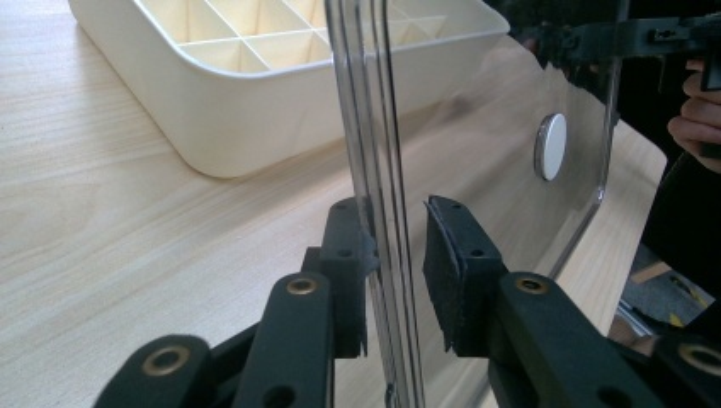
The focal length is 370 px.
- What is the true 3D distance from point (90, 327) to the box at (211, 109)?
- 10.3 centimeters
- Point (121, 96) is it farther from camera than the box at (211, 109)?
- Yes
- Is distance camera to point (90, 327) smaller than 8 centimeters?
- No
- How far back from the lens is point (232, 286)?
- 17.8 centimeters
